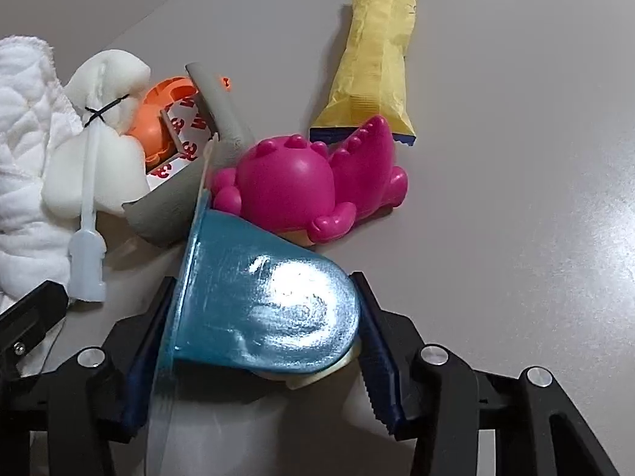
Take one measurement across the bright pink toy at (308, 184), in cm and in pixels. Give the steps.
Real size: about 3.6 cm
Opposite edges: (298, 135), (320, 243)
Size in pixels = sqrt((320 - 298)^2 + (243 - 135)^2) = 110 px
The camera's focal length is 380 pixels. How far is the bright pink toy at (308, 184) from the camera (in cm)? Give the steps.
Distance = focal length * real size / size in pixels = 380 * 3.6 / 110 = 12.4 cm
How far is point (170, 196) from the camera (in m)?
0.138
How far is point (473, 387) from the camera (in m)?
0.062
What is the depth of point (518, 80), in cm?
15.6
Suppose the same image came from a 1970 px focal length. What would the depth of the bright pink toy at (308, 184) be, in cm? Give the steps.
Distance = focal length * real size / size in pixels = 1970 * 3.6 / 110 = 64.5 cm
